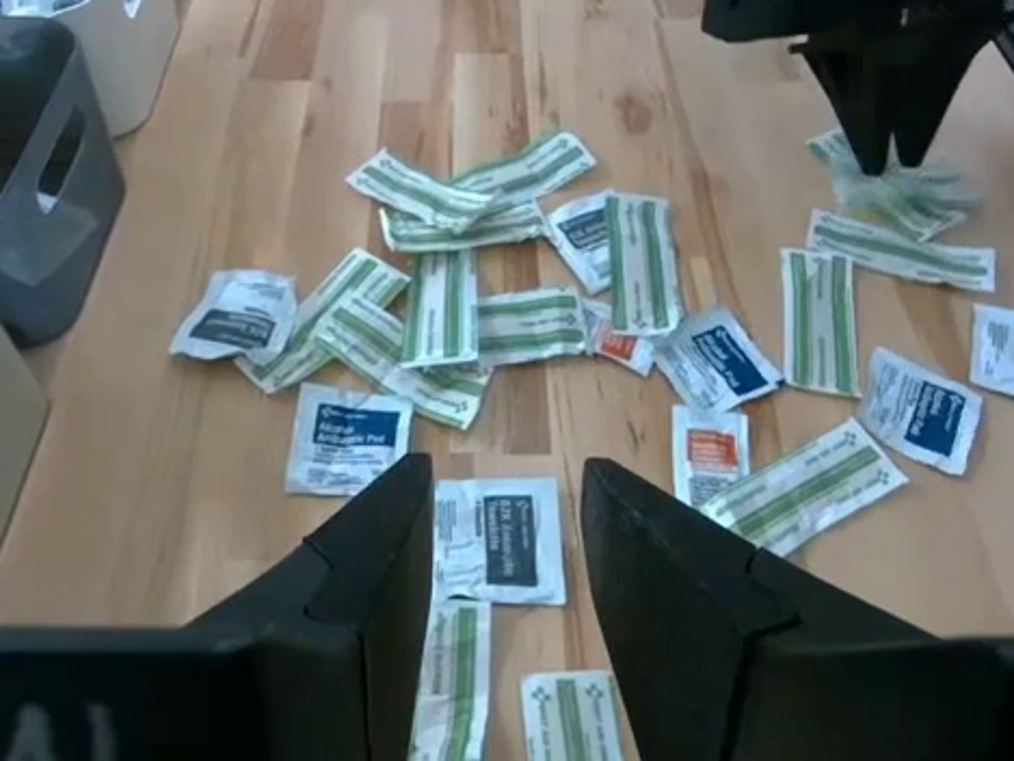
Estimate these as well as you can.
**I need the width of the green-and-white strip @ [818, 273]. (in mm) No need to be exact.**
35

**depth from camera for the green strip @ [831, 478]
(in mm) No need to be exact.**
298

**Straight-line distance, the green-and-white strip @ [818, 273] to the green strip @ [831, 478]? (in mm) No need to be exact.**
115

